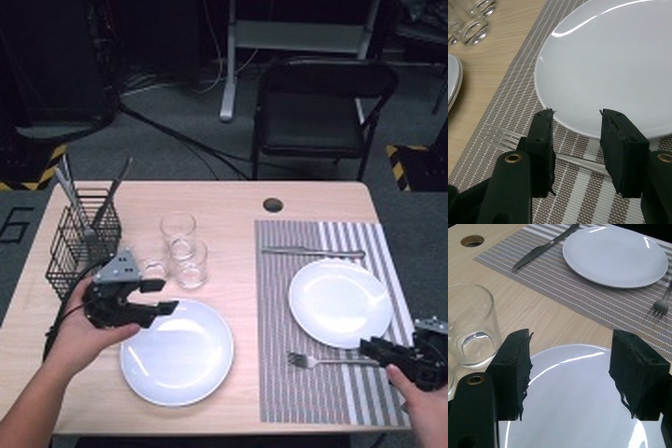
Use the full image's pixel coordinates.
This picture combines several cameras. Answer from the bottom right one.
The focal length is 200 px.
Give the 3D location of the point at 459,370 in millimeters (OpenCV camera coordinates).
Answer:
(-129, 44, 257)

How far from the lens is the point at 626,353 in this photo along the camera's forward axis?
0.297 feet

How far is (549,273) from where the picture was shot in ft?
1.237

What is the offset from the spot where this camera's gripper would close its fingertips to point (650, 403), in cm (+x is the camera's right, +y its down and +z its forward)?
(2.9, 1.9, -3.5)

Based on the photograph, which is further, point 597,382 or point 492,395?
point 597,382

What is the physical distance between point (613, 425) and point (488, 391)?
0.200 meters

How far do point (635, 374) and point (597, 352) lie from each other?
0.581 ft

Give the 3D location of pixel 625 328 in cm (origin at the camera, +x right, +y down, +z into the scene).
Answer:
(10.0, -1.2, 31.2)

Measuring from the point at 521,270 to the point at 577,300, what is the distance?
0.417ft

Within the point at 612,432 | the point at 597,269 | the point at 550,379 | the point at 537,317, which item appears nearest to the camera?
the point at 612,432

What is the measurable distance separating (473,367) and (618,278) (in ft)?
0.927

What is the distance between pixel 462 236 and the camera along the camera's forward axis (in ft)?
1.439

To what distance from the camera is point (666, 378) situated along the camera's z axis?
0.076m

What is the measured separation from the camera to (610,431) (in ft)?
0.726

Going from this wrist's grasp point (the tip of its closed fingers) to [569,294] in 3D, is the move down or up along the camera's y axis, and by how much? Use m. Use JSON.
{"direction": "up", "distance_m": 0.078}

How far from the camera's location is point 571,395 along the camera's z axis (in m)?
0.242

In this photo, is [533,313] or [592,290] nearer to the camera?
[533,313]

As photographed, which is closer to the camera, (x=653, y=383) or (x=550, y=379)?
(x=653, y=383)

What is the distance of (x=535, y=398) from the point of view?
234mm

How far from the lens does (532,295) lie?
0.342 m

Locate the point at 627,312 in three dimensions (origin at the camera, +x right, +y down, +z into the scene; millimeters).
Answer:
(109, -38, 331)

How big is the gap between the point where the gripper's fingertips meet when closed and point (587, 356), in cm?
15.1

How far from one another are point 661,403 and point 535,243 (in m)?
0.433

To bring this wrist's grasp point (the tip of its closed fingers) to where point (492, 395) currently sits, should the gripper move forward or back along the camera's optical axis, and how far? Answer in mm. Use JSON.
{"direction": "back", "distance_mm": 53}

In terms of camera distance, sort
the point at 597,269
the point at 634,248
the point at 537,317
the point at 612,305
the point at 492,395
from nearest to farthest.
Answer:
1. the point at 492,395
2. the point at 537,317
3. the point at 612,305
4. the point at 597,269
5. the point at 634,248

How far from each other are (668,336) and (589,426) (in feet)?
0.603

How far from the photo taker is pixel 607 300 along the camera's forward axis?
0.343m
